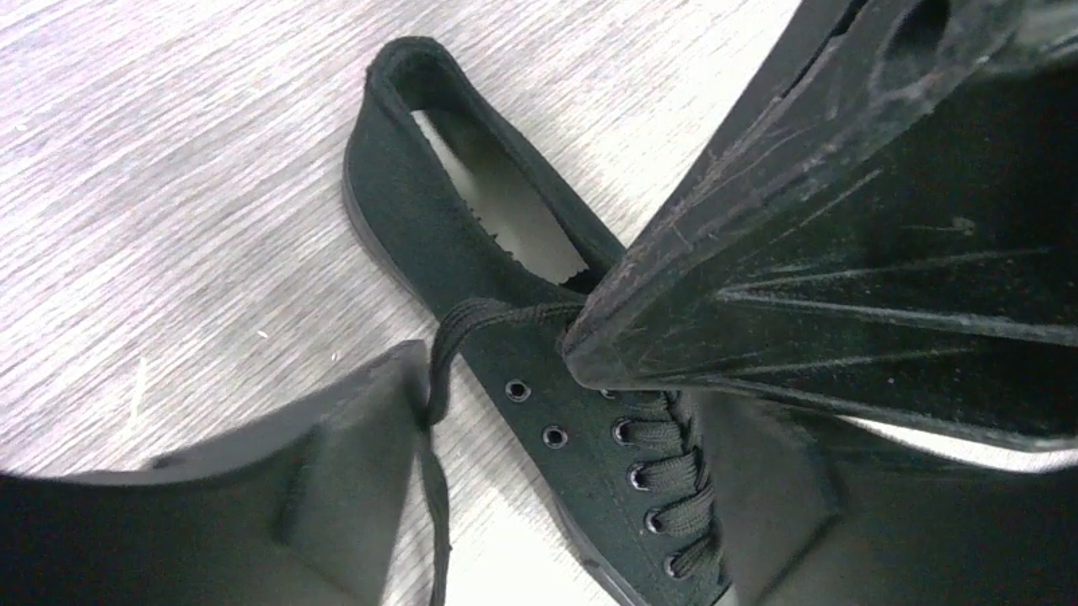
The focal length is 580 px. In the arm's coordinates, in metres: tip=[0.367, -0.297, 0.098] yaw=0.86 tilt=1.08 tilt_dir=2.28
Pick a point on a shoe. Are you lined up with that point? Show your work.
Shoe: at (610, 444)
Spot straight below the gripper: (557, 355)
Offset right in the picture ≈ 0.027 m
Offset up in the picture ≈ -0.025 m
Picture right, in the arm's axes = (cos(yaw), sin(yaw)) = (cos(0.86), sin(0.86)) = (0.652, 0.758)
Picture up, in the arm's axes = (-sin(yaw), cos(yaw)) = (-0.758, 0.652)
Move = offset right × picture right + offset up × picture up = 0.027 × (0.652, 0.758) + (-0.025) × (-0.758, 0.652) = (0.037, 0.004) m
Target = tip + move = (0.367, -0.297) + (0.037, 0.004) = (0.404, -0.293) m
Length of the move = √(0.037² + 0.004²) = 0.037 m
Lined up (within 0.02 m)? 0.037 ≥ 0.02, so no
